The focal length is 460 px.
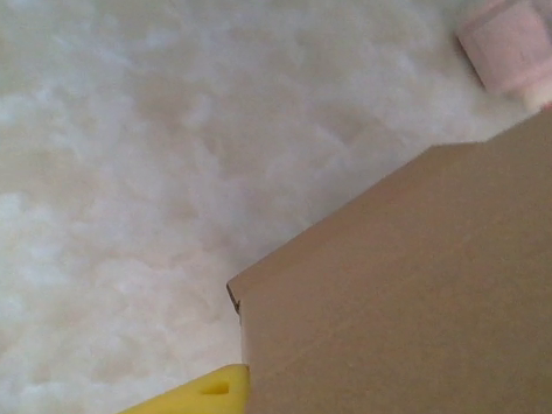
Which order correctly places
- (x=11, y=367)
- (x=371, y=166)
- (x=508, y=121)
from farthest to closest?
(x=508, y=121), (x=371, y=166), (x=11, y=367)

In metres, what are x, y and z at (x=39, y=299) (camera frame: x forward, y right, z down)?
(0.267, -0.143, 0.056)

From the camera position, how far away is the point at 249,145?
0.310 metres

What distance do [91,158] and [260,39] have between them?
0.141m

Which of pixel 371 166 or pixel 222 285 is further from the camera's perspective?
pixel 371 166

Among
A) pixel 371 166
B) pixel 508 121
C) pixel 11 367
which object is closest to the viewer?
pixel 11 367

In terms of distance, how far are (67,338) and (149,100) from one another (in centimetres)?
15.9

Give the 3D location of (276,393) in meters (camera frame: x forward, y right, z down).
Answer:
(0.076, 0.000, 0.031)

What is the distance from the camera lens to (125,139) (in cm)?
29.2

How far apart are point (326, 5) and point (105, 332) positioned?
0.891 feet

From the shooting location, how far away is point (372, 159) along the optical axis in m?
0.329

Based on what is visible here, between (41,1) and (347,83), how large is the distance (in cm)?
21.2

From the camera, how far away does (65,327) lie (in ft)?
0.880

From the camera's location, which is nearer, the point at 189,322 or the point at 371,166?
the point at 189,322

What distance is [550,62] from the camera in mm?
309

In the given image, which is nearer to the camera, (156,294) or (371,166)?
(156,294)

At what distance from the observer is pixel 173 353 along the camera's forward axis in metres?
0.281

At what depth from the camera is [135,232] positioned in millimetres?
286

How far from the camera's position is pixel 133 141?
293 millimetres

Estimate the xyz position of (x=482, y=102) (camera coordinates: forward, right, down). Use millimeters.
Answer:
(357, 156, -79)

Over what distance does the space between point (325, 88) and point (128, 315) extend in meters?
0.203

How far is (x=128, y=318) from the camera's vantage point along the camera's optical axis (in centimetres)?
27.7

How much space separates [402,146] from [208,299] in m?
0.174
